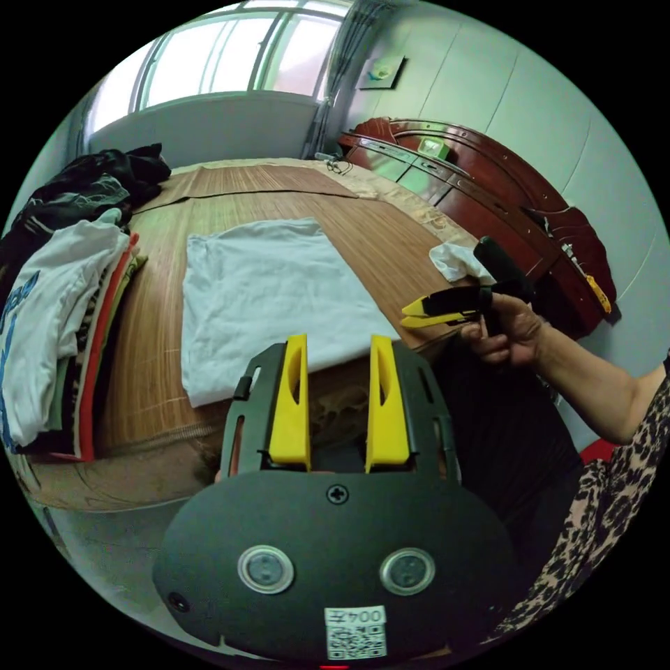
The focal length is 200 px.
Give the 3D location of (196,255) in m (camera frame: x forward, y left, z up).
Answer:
(0.308, 0.281, 0.169)

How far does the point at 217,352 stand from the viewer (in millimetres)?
211

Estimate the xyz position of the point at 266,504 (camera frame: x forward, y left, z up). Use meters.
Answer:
(0.042, 0.020, -0.046)

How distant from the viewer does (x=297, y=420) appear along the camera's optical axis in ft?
0.236

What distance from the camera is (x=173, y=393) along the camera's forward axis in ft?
0.597

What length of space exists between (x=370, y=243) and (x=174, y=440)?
1.953 ft

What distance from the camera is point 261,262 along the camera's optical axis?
33.3 cm

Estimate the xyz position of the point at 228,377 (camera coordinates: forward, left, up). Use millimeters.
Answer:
(199, 123, -40)

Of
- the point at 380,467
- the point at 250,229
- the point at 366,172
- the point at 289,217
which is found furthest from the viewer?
the point at 366,172

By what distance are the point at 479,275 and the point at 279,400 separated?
668 mm

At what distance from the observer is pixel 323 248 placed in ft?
1.333

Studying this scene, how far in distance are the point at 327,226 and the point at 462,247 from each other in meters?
0.451

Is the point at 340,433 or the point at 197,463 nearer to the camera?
the point at 197,463

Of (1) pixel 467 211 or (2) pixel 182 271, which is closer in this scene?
(2) pixel 182 271

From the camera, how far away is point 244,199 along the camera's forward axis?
527 millimetres

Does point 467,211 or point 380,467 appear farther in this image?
point 467,211

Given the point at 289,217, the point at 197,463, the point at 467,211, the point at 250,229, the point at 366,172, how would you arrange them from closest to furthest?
the point at 197,463 < the point at 250,229 < the point at 289,217 < the point at 467,211 < the point at 366,172

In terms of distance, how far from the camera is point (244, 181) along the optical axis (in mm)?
646

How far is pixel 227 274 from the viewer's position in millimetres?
294

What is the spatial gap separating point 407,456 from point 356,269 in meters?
0.405

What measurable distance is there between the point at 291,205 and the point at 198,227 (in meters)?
0.315

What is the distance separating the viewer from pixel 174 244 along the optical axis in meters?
0.329

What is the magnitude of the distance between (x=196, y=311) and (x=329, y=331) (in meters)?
0.203
